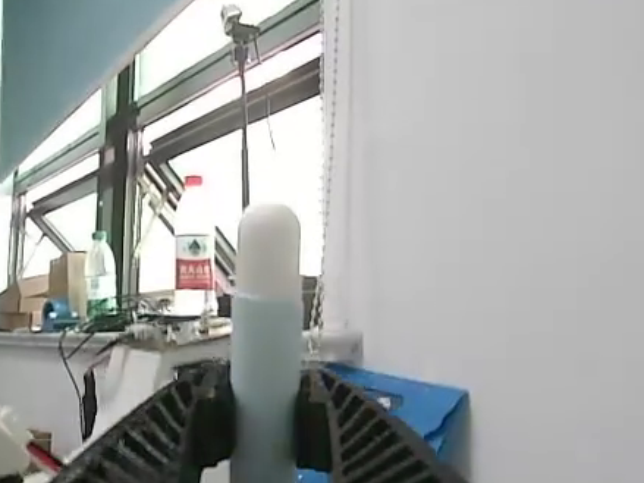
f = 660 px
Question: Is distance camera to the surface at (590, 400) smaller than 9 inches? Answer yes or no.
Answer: no

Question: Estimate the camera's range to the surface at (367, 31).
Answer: Depth: 30.4 inches.

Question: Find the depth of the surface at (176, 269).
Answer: It's about 48.4 inches away.

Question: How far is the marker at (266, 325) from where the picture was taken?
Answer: Its depth is about 4.7 inches.

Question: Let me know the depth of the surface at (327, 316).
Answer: 29.7 inches.

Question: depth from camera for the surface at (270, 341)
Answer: Around 4.7 inches.

